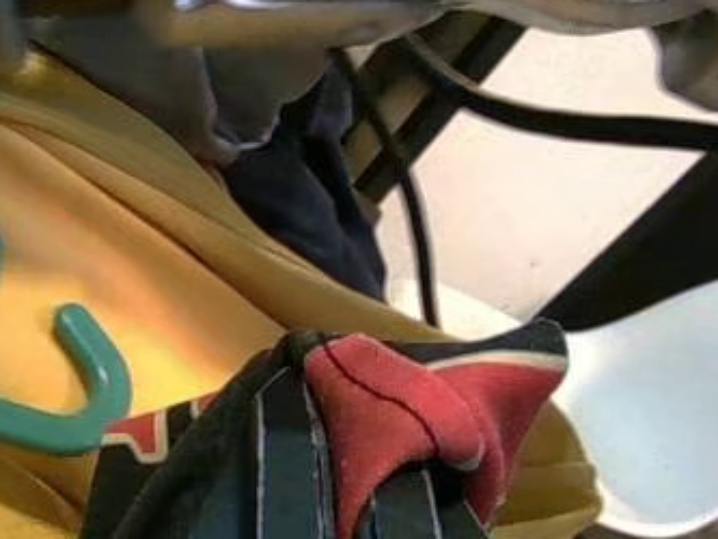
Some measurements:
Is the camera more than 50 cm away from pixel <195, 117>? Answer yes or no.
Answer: No
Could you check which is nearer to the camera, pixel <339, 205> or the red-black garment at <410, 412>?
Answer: red-black garment at <410, 412>
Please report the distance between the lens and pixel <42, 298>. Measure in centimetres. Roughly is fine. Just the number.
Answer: 20
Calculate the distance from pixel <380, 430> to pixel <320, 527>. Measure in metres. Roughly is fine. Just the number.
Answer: 0.01
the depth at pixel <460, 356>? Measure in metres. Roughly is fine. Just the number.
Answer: 0.10
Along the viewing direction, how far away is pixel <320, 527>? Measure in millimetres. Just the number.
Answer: 75
